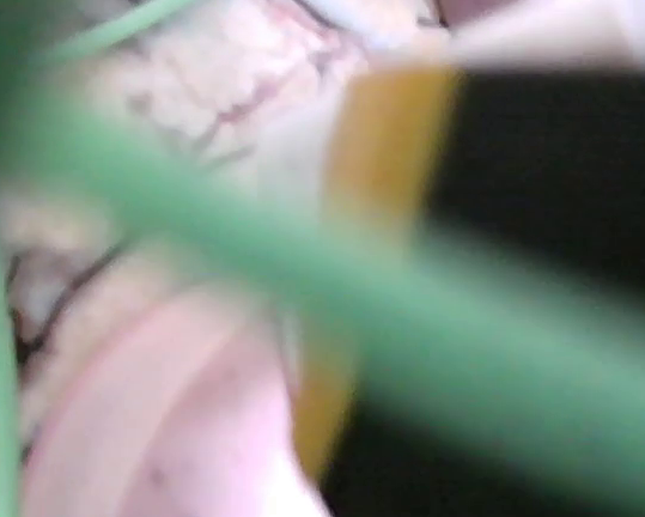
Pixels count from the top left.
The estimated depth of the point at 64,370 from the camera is 4.5 in.
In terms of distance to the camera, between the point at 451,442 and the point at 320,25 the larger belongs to the point at 320,25.
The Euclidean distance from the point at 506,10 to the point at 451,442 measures 5.8 in.
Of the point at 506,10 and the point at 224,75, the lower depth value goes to the point at 224,75.
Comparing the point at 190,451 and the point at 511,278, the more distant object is the point at 190,451.
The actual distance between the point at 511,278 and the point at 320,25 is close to 4.9 in.
